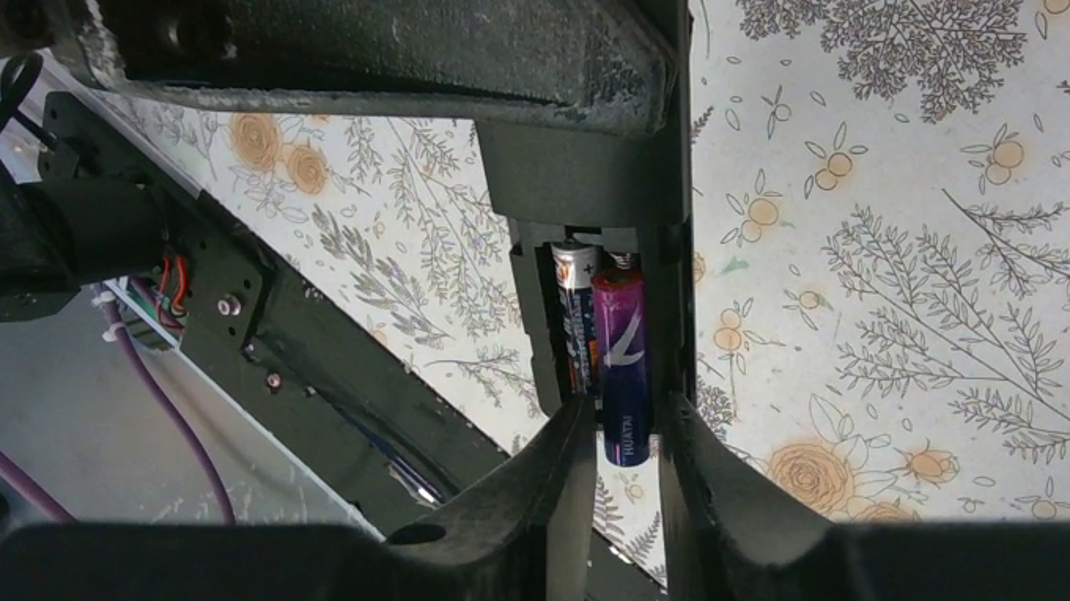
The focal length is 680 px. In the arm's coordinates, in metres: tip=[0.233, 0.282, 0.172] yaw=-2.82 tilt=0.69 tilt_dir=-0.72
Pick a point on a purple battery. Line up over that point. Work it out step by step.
Purple battery: at (620, 301)
Going straight down, the gripper lands at: (625, 404)
Gap right in the image ≈ 0.004 m
Gap up in the image ≈ 0.027 m
Image right, in the arm's axes = (cos(yaw), sin(yaw)) = (cos(-2.82), sin(-2.82)) = (-0.949, -0.316)
Image up, in the arm's axes = (-sin(yaw), cos(yaw)) = (0.316, -0.949)
Move = gap right × image right + gap up × image up = 0.004 × (-0.949, -0.316) + 0.027 × (0.316, -0.949) = (0.005, -0.027) m
Target = tip + move = (0.233, 0.282) + (0.005, -0.027) = (0.238, 0.255) m
Distance to move = √(0.005² + (-0.027)²) = 0.027 m
Lined up before the move (within 0.02 m)? 0.027 ≥ 0.02, so no
